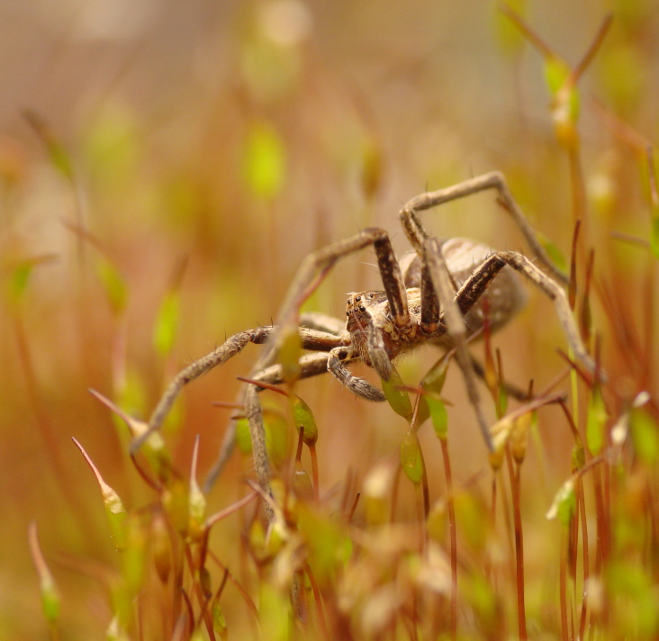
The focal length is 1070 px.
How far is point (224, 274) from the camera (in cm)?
5.7
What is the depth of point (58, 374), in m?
0.052
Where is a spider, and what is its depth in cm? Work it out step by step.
Position in the image: (391, 312)
Endpoints: (135, 442), (542, 248)
Apparent size = sqrt((542 - 135)^2 + (442 - 248)^2) = 451 px
True size: about 1.7 cm
Depth = focal length * true size / apparent size = 1070 * 1.7 / 451 = 4.0 cm
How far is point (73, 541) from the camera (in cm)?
4.6
